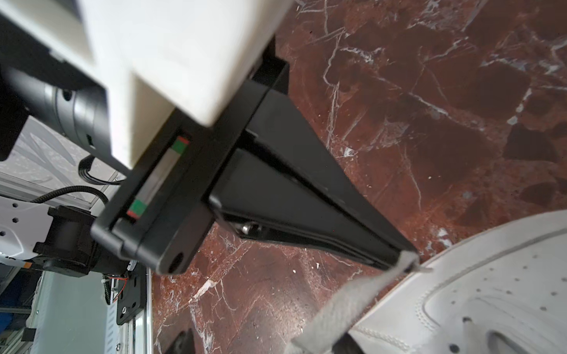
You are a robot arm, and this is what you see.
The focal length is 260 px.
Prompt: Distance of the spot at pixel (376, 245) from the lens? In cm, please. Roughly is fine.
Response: Depth: 10 centimeters.

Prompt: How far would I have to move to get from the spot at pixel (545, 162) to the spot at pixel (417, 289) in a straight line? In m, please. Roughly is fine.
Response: It comes to 0.12 meters.

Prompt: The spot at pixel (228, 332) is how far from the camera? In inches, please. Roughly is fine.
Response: The spot at pixel (228, 332) sits about 11 inches away.

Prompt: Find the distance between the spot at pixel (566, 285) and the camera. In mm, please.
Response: 119 millimeters or so.

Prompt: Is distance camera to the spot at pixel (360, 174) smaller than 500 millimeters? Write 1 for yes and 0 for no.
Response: 1

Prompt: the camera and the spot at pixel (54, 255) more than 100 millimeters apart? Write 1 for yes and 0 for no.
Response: 1

